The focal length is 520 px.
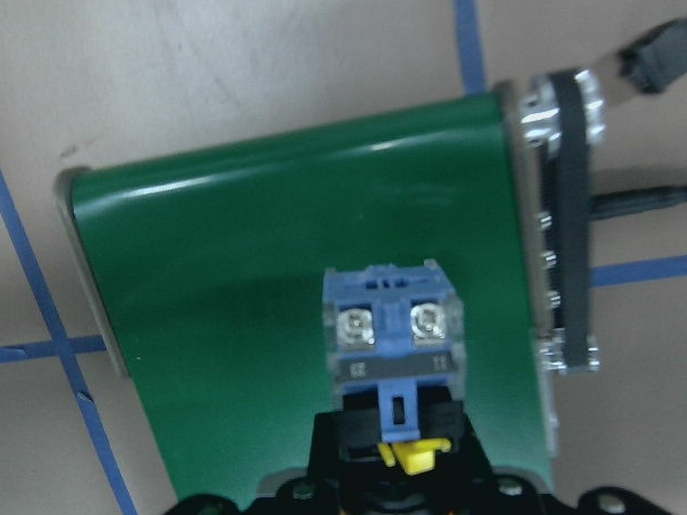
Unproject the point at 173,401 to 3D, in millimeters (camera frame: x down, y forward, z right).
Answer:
(56, 202, -66)

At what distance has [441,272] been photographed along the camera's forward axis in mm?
145

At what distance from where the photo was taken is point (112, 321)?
193 mm

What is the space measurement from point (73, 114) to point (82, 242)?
3.75 inches

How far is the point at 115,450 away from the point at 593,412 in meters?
0.268

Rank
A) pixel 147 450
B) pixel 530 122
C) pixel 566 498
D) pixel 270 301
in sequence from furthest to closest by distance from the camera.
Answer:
pixel 147 450 → pixel 566 498 → pixel 270 301 → pixel 530 122

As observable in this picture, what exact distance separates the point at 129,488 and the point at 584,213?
0.300m

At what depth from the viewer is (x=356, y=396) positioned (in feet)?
0.409

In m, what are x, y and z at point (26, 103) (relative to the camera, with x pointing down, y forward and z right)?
(-0.074, 0.249, -0.151)

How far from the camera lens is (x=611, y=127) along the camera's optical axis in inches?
8.56

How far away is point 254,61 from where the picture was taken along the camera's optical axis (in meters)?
0.229

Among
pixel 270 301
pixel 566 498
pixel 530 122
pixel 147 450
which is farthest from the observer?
pixel 147 450

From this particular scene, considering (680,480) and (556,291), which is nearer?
(556,291)

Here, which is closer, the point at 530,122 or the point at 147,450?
the point at 530,122

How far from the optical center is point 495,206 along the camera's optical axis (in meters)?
0.164

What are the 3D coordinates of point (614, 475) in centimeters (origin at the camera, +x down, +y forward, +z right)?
(11.4, 27.0, 14.2)

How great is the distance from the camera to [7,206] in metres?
0.268

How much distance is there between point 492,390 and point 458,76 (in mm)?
129

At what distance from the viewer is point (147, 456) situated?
0.307 meters

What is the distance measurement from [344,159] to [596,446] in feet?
0.686

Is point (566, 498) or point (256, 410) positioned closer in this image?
point (256, 410)

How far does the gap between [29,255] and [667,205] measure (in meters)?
0.309

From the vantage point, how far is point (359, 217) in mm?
170
